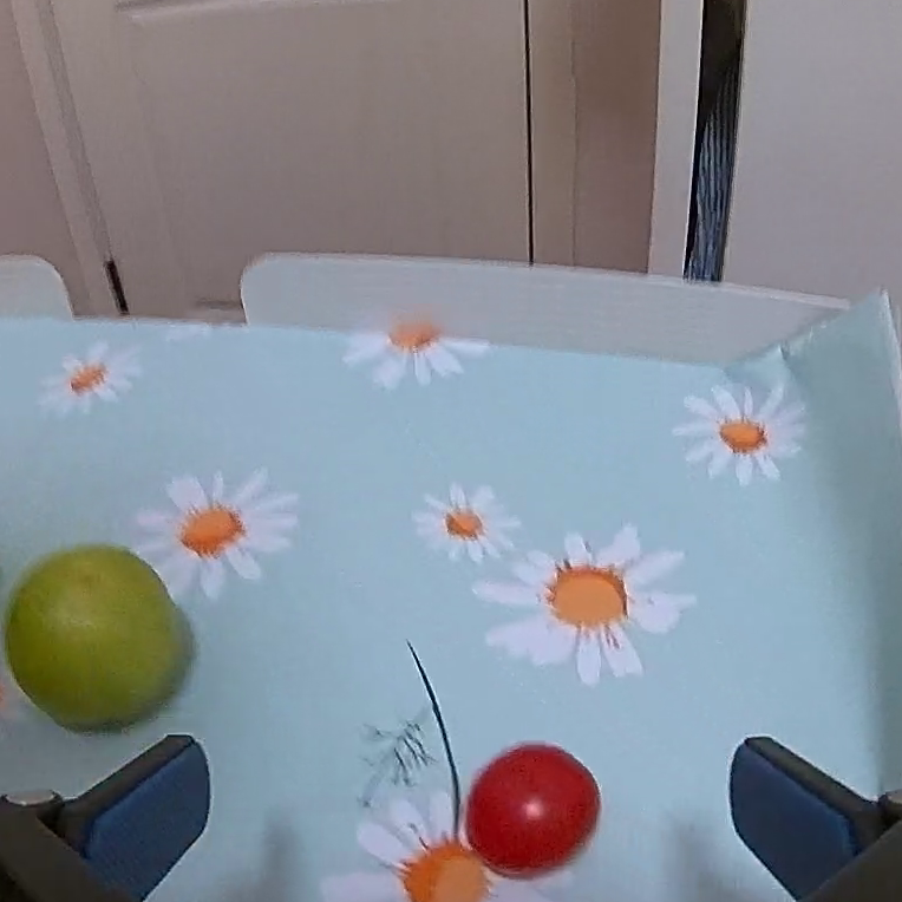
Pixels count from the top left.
Would you mind estimating how wide the rounder red fruit located at (x=533, y=805) is?
Answer: 3.4 centimeters
Looking at this photo, what's the depth of the light blue daisy cloth?
Answer: 28.6 centimeters
Find the real distance, not the image one, between the light blue daisy cloth located at (x=638, y=566) and the rounder red fruit located at (x=533, y=805).
Answer: 10.8 centimeters
Depth estimate for the rounder red fruit located at (x=533, y=805), please.
Answer: 20.3 centimeters
